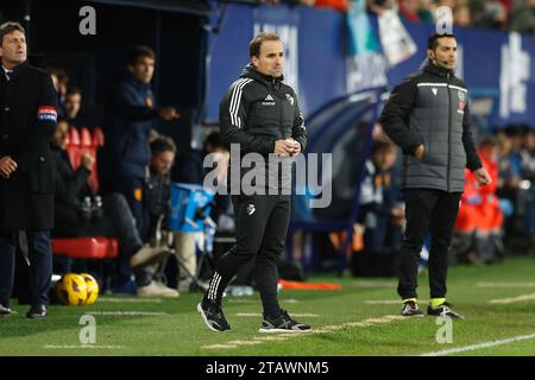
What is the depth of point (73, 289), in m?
15.203
